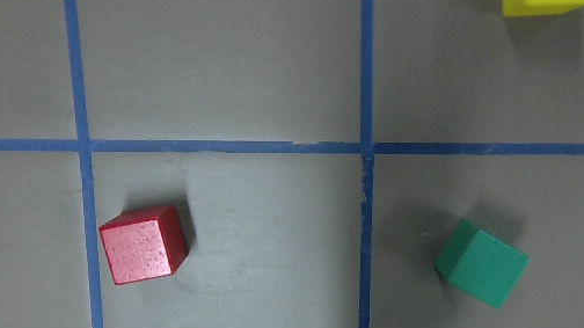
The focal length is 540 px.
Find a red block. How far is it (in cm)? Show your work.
Position in the image: (145, 247)
Edges: (107, 255), (182, 234)
Span in pixels = √((182 - 107)² + (255 - 234)²) = 78 px
Actual span ≈ 6.2 cm
Depth = focal length × actual span / span in pixels = 540 × 6.2 / 78 = 42.9 cm
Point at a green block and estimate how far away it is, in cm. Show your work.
Position in the image: (483, 267)
Edges: (446, 245), (514, 284)
Span in pixels = √((514 - 446)² + (284 - 245)²) = 78 px
Actual span ≈ 6.2 cm
Depth = focal length × actual span / span in pixels = 540 × 6.2 / 78 = 42.9 cm
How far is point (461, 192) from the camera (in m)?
0.463
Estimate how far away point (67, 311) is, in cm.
48.3
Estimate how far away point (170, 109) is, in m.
0.447
